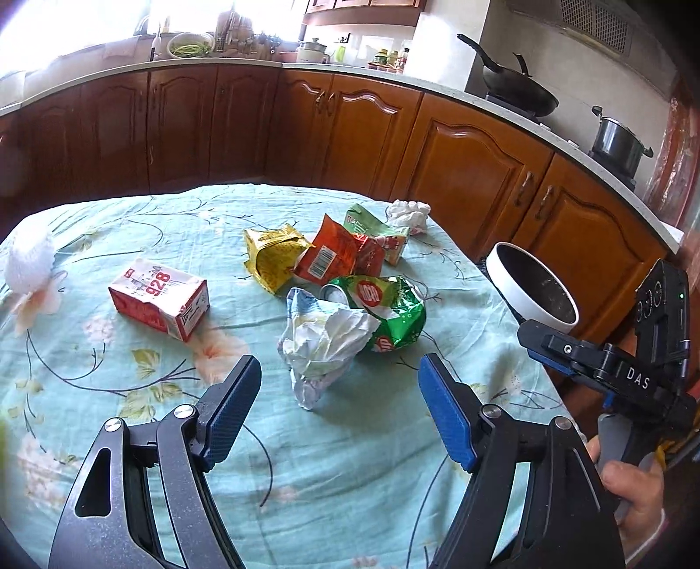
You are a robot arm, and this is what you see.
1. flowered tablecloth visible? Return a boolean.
true
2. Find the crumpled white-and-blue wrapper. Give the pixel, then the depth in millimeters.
324,342, 153 mm
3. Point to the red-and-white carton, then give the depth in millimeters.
160,298, 181 mm
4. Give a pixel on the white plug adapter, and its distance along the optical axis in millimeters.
I can't see the white plug adapter here.
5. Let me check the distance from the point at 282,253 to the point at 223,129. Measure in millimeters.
1341 mm
